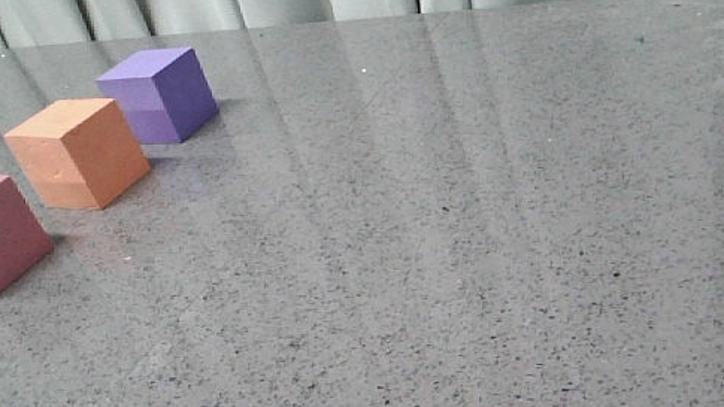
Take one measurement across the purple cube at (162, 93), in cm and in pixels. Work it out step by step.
Actual size: about 8.6 cm
Endpoints: (136, 54), (190, 134)
Size in pixels = sqrt((190 - 136)^2 + (134 - 54)^2) = 97 px
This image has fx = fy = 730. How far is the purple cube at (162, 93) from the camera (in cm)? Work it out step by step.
Distance = focal length * actual size / size in pixels = 730 * 8.6 / 97 = 64.7 cm
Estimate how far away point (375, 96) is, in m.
0.62
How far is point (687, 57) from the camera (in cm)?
53.6
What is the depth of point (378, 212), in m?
0.46
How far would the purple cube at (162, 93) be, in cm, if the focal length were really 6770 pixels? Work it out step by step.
Distance = focal length * actual size / size in pixels = 6770 * 8.6 / 97 = 600.2 cm
